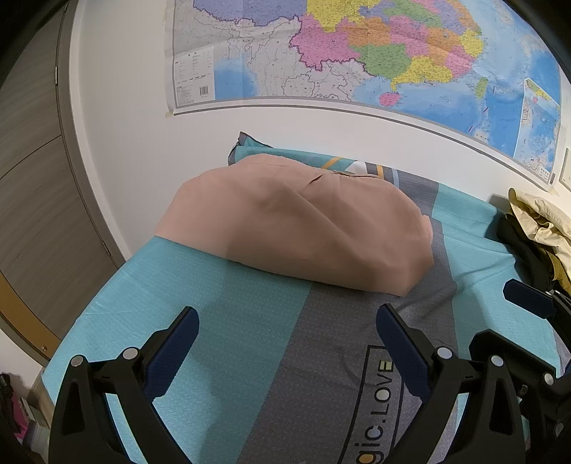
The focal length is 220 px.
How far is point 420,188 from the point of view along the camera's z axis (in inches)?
13.26

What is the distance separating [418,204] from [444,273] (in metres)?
0.178

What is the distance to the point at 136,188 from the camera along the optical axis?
2.266 ft

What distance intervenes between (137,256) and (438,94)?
0.528 metres

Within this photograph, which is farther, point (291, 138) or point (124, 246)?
point (124, 246)

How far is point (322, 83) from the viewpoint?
11.96 inches

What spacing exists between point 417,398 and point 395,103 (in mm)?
407

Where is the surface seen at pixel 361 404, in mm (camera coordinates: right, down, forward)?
(57, 119, 128)

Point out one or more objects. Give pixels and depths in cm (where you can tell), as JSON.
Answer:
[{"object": "large map", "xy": [357, 54]}, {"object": "folded peach-pink garment", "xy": [296, 228], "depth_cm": 22.0}]

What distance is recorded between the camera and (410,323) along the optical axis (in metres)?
0.176

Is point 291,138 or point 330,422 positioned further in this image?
point 291,138

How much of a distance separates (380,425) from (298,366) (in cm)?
8.4

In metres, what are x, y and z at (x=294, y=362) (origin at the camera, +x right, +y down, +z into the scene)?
(0.006, 0.092, 0.159)

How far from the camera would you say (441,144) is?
11.25 inches

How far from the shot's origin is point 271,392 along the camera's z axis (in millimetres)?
139

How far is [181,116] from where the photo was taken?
438 millimetres

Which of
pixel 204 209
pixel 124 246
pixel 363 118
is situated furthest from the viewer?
pixel 124 246

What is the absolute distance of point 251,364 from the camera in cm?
15.6
